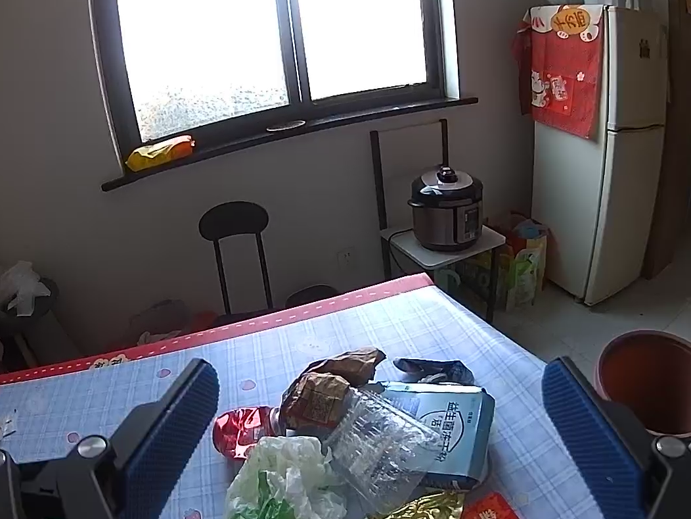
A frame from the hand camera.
<question>The fridge and the red wrapper at [237, 429]: which one is nearer to the camera?
A. the fridge B. the red wrapper</question>
<answer>B.</answer>
<question>I'm about to grab the rice cooker at [445, 204]. How wide is it?
A. 47cm B. 26cm</question>
<answer>B.</answer>
<question>Report the depth value at the white plastic bag at [284, 515].
A. 18cm B. 92cm C. 53cm D. 31cm</question>
<answer>D.</answer>
<question>What's the camera depth reading for the rice cooker at [445, 204]?
A. 331cm B. 502cm C. 218cm D. 143cm</question>
<answer>D.</answer>
<question>The rice cooker at [445, 204] to the white plastic bag at [284, 515], how far?
A. 56cm B. 124cm C. 272cm D. 26cm</question>
<answer>B.</answer>
